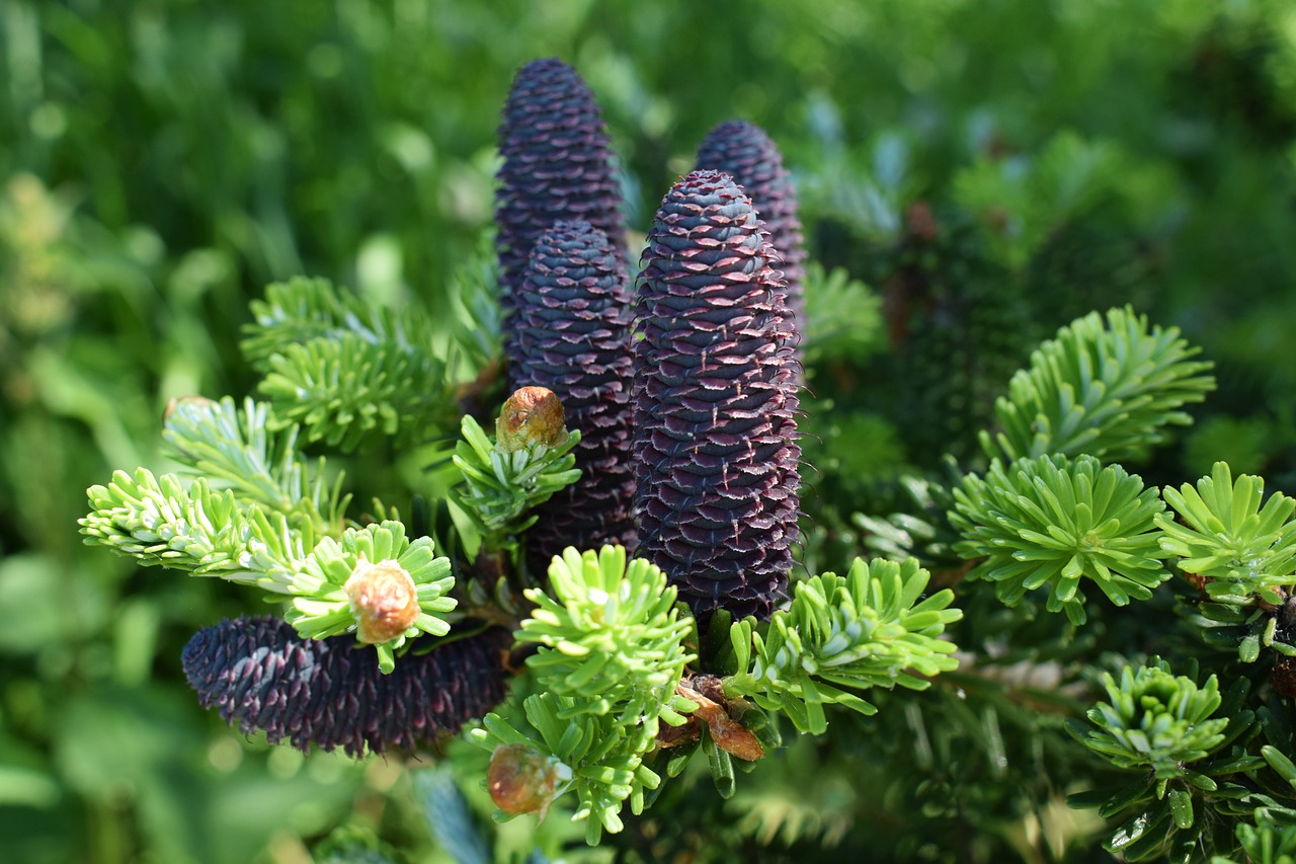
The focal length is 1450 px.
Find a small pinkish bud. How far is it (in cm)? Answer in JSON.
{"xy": [381, 600], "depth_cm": 18.6}
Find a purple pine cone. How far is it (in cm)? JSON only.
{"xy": [716, 401], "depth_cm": 20.7}
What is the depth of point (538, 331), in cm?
22.8
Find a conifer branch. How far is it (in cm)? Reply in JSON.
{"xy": [592, 689], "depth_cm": 18.6}
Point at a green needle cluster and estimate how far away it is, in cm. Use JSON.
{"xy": [843, 641], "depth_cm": 18.9}
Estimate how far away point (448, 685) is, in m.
0.223
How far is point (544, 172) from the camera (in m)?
0.256
